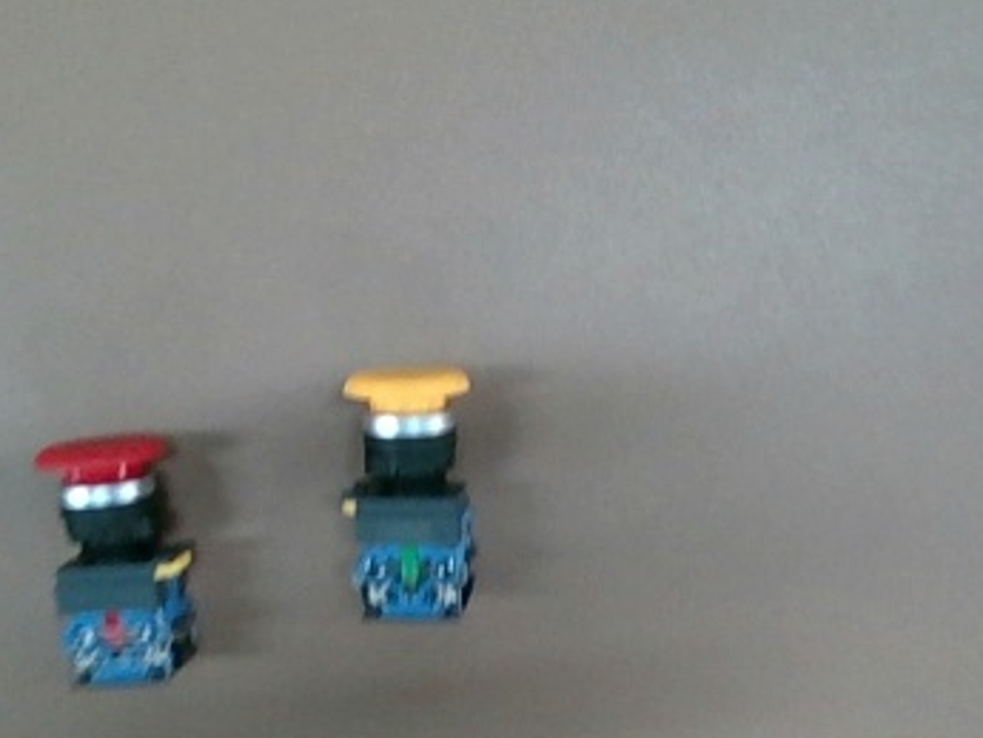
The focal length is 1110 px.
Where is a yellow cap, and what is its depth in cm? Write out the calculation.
Pixel: (391, 388)
Edge pixels: (343, 391), (465, 391)
Size in pixels = 465 − 343 = 122 px
Real size ≈ 3.7 cm
Depth = focal length × real size ÷ size in pixels = 1110 × 3.7 ÷ 122 = 33.7 cm
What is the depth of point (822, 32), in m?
0.342
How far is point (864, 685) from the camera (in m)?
0.385
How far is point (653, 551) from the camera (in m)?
0.375
